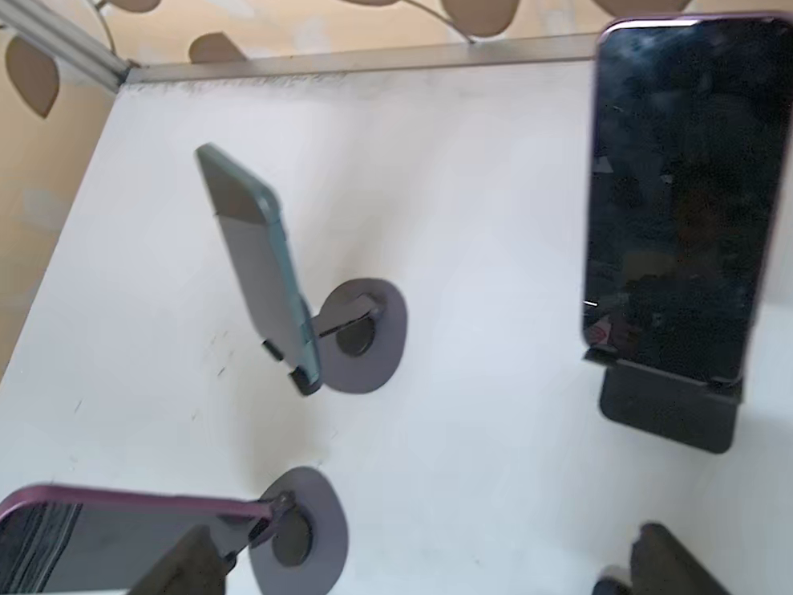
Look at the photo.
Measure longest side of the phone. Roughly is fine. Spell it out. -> one hundred forty-four millimetres
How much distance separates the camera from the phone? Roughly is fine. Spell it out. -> two hundred fourteen millimetres
